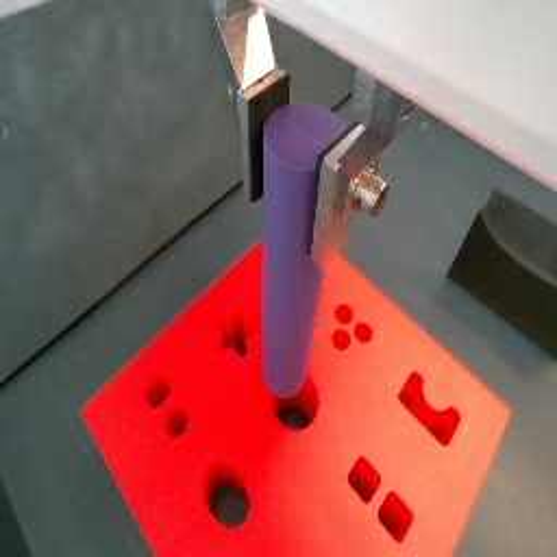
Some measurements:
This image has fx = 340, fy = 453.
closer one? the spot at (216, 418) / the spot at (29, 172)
The spot at (216, 418).
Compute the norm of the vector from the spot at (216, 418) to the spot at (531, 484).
10.4 in.
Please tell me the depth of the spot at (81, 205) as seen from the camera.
13.3 in.
